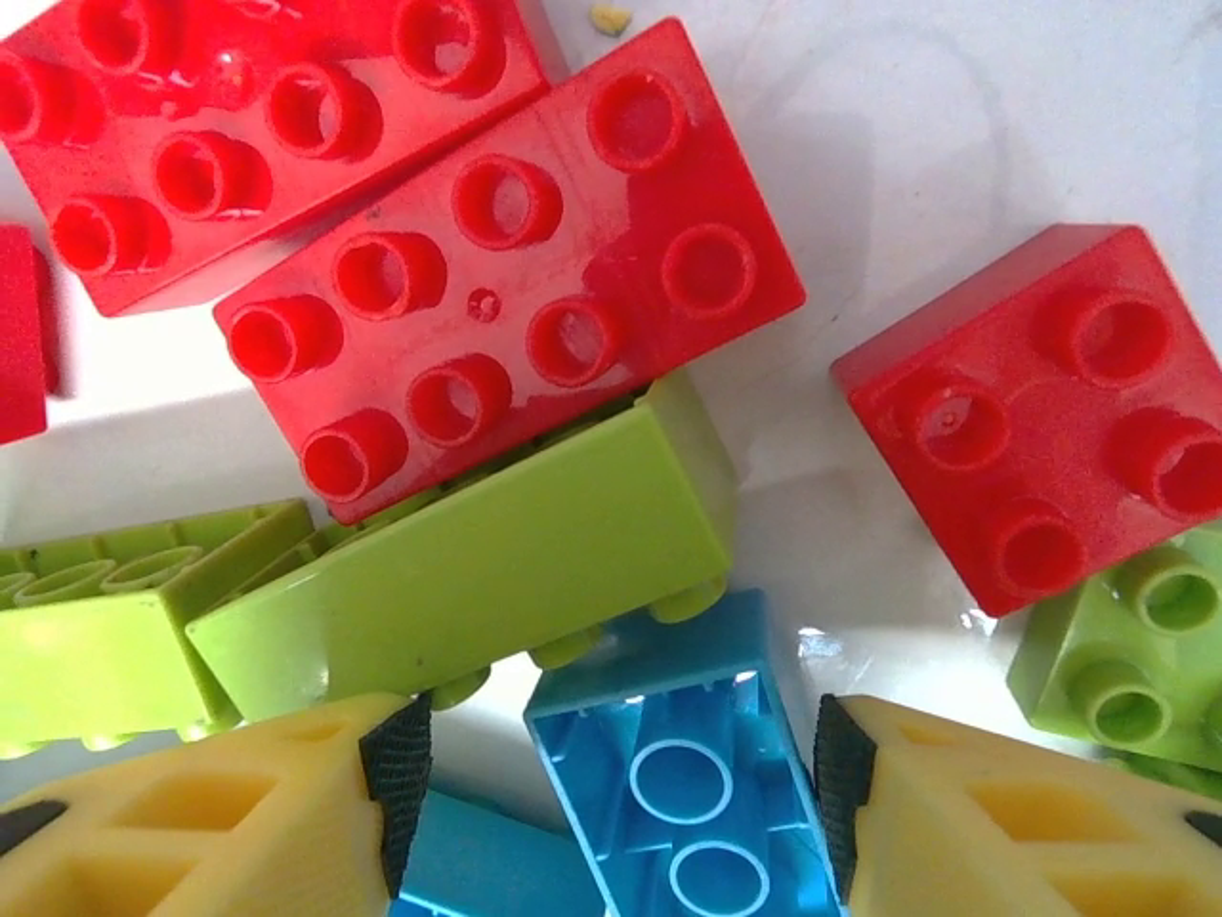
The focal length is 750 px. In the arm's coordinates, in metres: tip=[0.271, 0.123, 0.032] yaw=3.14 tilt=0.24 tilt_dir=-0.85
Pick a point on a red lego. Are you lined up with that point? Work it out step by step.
Red lego: pixel (1041, 405)
Where the gripper would land: (621, 715)
Error right in the image ≈ 0.043 m
Error up in the image ≈ 0.042 m
Image right, in the arm's axes = (cos(yaw), sin(yaw)) = (cos(3.14), sin(3.14)) = (-1.000, 0.002)
Image up, in the arm's axes = (-sin(yaw), cos(yaw)) = (-0.002, -1.000)
Move = error right × image right + error up × image up = 0.043 × (-1.000, 0.002) + 0.042 × (-0.002, -1.000) = (-0.043, -0.042) m
Goal = tip + move = (0.271, 0.123) + (-0.043, -0.042) = (0.228, 0.081) m
Distance to move = √((-0.043)² + (-0.042)²) = 0.060 m
Lined up (within 0.02 m)? 0.060 ≥ 0.02, so no
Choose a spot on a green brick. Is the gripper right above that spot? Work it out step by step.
Green brick: pixel (104, 667)
Where the gripper would land: (621, 715)
Error right in the image ≈ -0.064 m
Error up in the image ≈ 0.007 m
Image right, in the arm's axes = (cos(yaw), sin(yaw)) = (cos(3.14), sin(3.14)) = (-1.000, 0.002)
Image up, in the arm's axes = (-sin(yaw), cos(yaw)) = (-0.002, -1.000)
Move = error right × image right + error up × image up = -0.064 × (-1.000, 0.002) + 0.007 × (-0.002, -1.000) = (0.064, -0.007) m
Goal = tip + move = (0.271, 0.123) + (0.064, -0.007) = (0.335, 0.116) m
Distance to move = √(0.064² + (-0.007)²) = 0.064 m
Lined up (within 0.02 m)? 0.064 ≥ 0.02, so no
